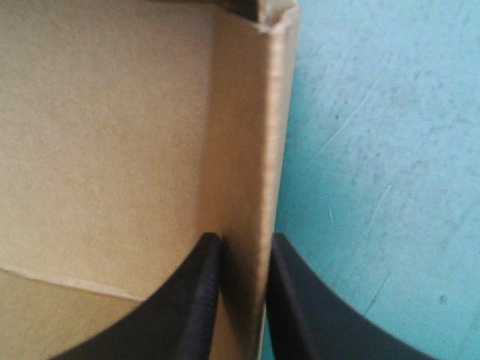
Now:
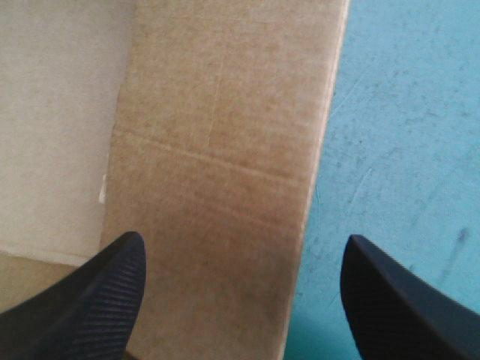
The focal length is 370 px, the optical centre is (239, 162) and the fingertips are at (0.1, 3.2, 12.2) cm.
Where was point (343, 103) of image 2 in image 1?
[356, 112]
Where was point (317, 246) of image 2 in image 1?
[332, 271]
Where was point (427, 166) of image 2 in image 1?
[459, 181]
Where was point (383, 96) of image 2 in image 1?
[403, 102]
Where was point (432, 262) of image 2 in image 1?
[468, 292]
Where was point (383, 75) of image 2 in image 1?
[402, 78]
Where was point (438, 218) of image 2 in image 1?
[473, 242]
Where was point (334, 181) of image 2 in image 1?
[349, 199]
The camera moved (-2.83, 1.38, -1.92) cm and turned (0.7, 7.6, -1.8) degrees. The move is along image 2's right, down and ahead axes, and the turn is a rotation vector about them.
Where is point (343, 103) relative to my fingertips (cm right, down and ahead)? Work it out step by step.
Match in image 1: (356, 112)
Lens distortion: small
Corrected for the turn = (356, 112) rotated by (-0.7, -7.6, 1.8) degrees = (305, 121)
Parallax in x = 305 − 343 = -38 px
Pixels from centre = 305 − 239 = 66 px
Depth = (focal length × move right − pixels from centre × move ahead) ÷ parallax = (370 × (-2.83) − 66 × (-1.92)) ÷ (-38) = (-1047.1 − (-126.72)) ÷ (-38) = -920.38 ÷ (-38) = 24.2 cm
Right of the camera = (x − centre x) × depth ÷ focal length = (343 − 239) × 24.2 ÷ 370 = 6.8 cm
Down from the camera = (y − centre y) × depth ÷ focal length = (103 − 162) × 24.2 ÷ 370 = -3.9 cm
Offset = (right, down, depth) − fingertips = (6.8, -3.9, 24.2) − (0.1, 3.2, 12.2) = (6.7, -7.1, 12.0) cm
Between the fingers? no
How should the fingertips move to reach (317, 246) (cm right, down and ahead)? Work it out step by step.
Match in image 1: (332, 271)
Lens distortion: small
Corrected for the turn = (332, 271) rotated by (-0.7, -7.6, 1.8) degrees = (278, 275)
Parallax in x = 278 − 317 = -39 px
Pixels from centre = 278 − 239 = 39 px
Depth = (focal length × move right − pixels from centre × move ahead) ÷ parallax = (370 × (-2.83) − 39 × (-1.92)) ÷ (-39) = (-1047.1 − (-74.88)) ÷ (-39) = -972.22 ÷ (-39) = 24.9 cm
Right of the camera = (x − centre x) × depth ÷ focal length = (317 − 239) × 24.9 ÷ 370 = 5.2 cm
Down from the camera = (y − centre y) × depth ÷ focal length = (246 − 162) × 24.9 ÷ 370 = 5.7 cm
Offset = (right, down, depth) − fingertips = (5.2, 5.7, 24.9) − (0.1, 3.2, 12.2) = (5.1, 2.5, 12.7) cm
Between the fingers? no
